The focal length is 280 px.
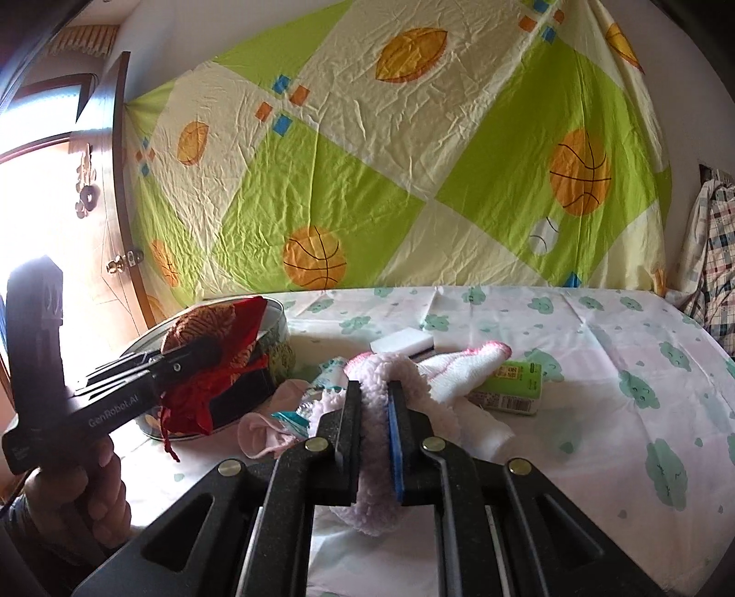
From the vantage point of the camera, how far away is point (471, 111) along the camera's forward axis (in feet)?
1.17

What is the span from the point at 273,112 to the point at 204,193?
27.3 centimetres

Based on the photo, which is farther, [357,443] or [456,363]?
[456,363]

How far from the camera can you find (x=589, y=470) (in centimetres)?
13.0

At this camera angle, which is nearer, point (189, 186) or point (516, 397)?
point (516, 397)

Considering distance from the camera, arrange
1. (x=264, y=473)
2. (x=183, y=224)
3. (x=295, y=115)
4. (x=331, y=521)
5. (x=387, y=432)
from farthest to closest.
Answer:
(x=183, y=224)
(x=295, y=115)
(x=331, y=521)
(x=387, y=432)
(x=264, y=473)

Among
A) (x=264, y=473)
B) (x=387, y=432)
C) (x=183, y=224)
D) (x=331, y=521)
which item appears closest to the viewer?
(x=264, y=473)

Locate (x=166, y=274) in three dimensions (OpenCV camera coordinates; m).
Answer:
(-0.667, -0.136, 0.740)

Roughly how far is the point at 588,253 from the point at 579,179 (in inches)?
5.41

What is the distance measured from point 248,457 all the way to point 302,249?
44.5 centimetres

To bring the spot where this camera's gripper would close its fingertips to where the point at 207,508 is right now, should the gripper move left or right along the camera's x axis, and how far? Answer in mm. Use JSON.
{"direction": "left", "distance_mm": 43}

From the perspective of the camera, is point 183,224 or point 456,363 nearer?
point 456,363

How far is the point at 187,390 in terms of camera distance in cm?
14.5

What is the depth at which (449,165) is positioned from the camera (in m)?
0.41

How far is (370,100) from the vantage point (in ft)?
1.28

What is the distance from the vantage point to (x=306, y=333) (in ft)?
1.41

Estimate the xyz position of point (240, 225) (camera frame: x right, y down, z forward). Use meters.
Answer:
(-0.298, -0.208, 0.575)

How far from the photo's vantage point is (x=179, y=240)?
2.140 feet

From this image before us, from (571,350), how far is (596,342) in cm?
4.6

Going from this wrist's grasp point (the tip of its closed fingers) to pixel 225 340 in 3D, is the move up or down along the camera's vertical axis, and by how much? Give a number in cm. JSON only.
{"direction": "up", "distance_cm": 1.9}

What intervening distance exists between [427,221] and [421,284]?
0.418ft

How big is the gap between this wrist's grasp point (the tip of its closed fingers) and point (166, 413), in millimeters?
126

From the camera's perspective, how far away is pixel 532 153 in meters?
0.37

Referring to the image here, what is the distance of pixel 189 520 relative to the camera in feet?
0.15

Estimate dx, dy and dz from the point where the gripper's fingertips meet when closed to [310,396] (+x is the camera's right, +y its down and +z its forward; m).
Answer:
(-0.050, 0.028, 0.090)

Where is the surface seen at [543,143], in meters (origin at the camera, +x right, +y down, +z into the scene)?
(0.297, -0.299, 0.351)

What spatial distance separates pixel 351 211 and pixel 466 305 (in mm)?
267
